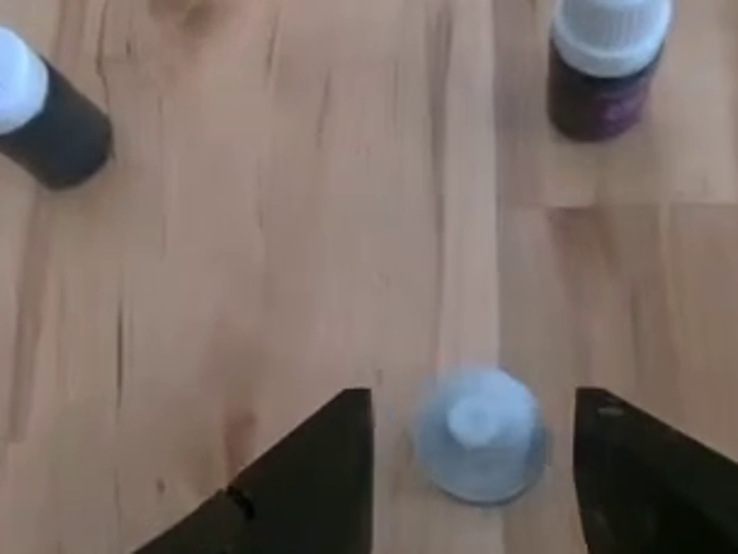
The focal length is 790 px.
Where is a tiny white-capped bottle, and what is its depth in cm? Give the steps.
Position in the image: (481, 441)
Endpoints: (480, 370), (480, 504)
Size in the image = 504 - 370 = 134 px
Physical size ≈ 1.7 cm
Distance from the camera = focal length × physical size / size in the image = 790 × 1.7 / 134 = 10.0 cm
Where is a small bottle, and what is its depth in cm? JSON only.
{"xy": [1, 88], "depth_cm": 12.9}
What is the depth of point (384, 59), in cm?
15.7
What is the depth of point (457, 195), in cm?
14.7
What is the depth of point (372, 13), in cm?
16.1
